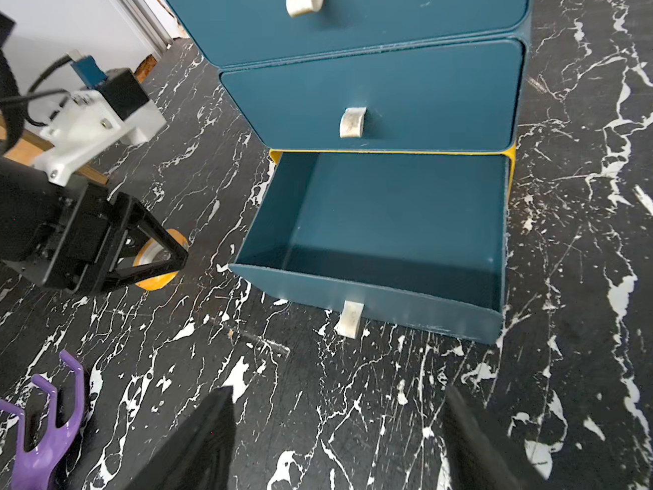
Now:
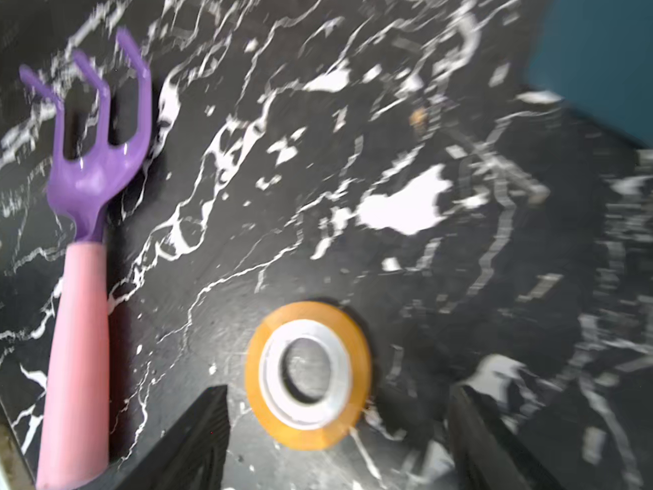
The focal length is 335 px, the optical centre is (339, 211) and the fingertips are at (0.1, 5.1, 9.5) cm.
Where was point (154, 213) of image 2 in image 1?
[88, 461]
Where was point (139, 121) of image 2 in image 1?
[77, 401]
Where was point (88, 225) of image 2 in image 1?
out of view
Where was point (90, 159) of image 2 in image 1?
[43, 443]
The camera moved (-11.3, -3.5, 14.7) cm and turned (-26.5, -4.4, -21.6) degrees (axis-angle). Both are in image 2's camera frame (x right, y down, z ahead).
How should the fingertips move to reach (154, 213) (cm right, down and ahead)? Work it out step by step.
Same point in image 1: (88, 461)
Lens distortion: small
Corrected for the turn = (88, 461) rotated by (26.5, 4.4, 21.6) degrees = (122, 188)
Parallax in x = 122 - 154 = -32 px
Pixels from centre = 122 - 339 = -217 px
Depth = (focal length · move right - pixels from centre · move ahead) / parallax = (335 · (-11.3) - (-217) · 14.7) / (-32) = (-3785.5 - (-3189.9)) / (-32) = -595.6 / (-32) = 18.6 cm
Right of the camera = (x - centre x) · depth / focal length = (154 - 339) · 18.6 / 335 = -10.3 cm
Down from the camera = (y - centre y) · depth / focal length = (213 - 211) · 18.6 / 335 = 0.1 cm
From the fingertips = (right, down, depth) - fingertips = (-10.3, 0.1, 18.6) - (0.1, 5.1, 9.5) = (-10.4, -5.0, 9.1) cm
Between the fingers? no
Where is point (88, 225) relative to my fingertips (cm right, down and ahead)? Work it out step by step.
Same point in image 1: out of view, so can't triangulate
Depth by eye ≈ 18.0 cm
Right of the camera = (x - centre x) · depth / focal length = (88 - 339) · 18.0 / 335 = -13.5 cm
Down from the camera = (y - centre y) · depth / focal length = (225 - 211) · 18.0 / 335 = 0.8 cm
From the fingertips = (right, down, depth) - fingertips = (-13.5, 0.8, 18.0) - (0.1, 5.1, 9.5) = (-13.6, -4.3, 8.5) cm
Between the fingers? no
